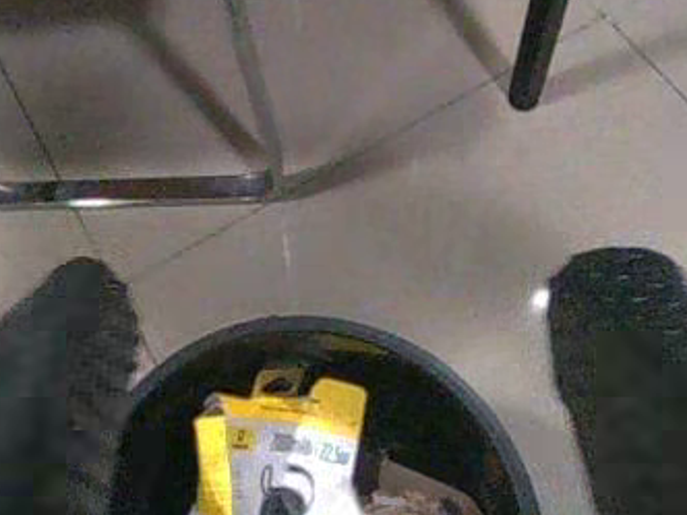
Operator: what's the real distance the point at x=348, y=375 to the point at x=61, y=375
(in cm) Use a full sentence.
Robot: A straight line from the point at x=348, y=375 to the point at x=61, y=375 would be 41.5 cm long.
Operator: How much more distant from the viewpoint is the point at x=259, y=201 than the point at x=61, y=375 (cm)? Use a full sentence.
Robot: The depth of the point at x=259, y=201 exceeds that of the point at x=61, y=375 by 69.2 cm.
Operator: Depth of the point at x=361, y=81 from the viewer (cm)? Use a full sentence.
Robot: From the lens, the point at x=361, y=81 is about 80.8 cm away.
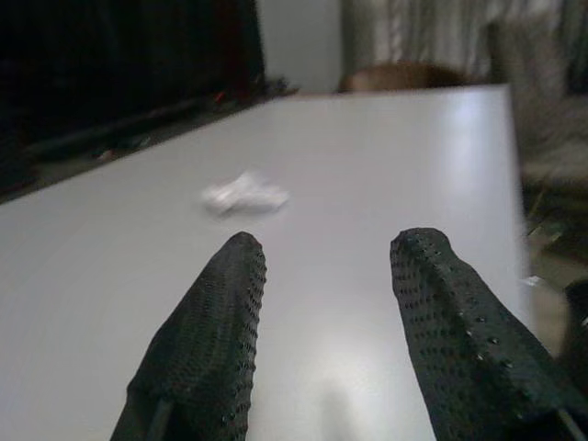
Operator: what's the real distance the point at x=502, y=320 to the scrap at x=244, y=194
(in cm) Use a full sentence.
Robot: A straight line from the point at x=502, y=320 to the scrap at x=244, y=194 would be 37.8 cm long.
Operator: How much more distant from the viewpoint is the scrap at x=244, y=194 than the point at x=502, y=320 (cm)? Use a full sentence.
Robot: The depth of the scrap at x=244, y=194 exceeds that of the point at x=502, y=320 by 36.3 cm.
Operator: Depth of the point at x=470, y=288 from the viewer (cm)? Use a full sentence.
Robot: From the lens, the point at x=470, y=288 is about 6.9 cm away.
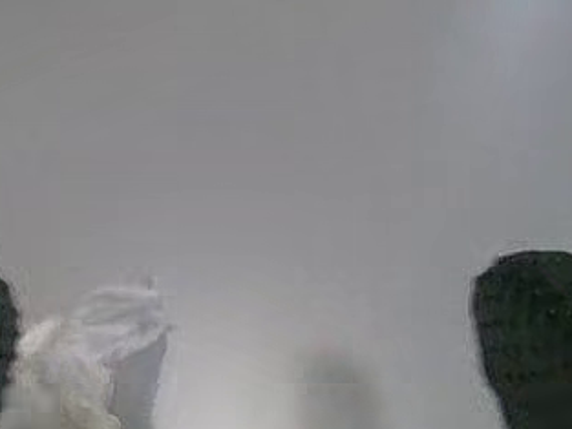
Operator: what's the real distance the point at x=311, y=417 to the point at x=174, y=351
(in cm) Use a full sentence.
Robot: A straight line from the point at x=311, y=417 to the point at x=174, y=351 would be 3.1 cm long.
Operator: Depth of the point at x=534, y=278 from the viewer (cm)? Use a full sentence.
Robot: From the lens, the point at x=534, y=278 is about 9.2 cm away.
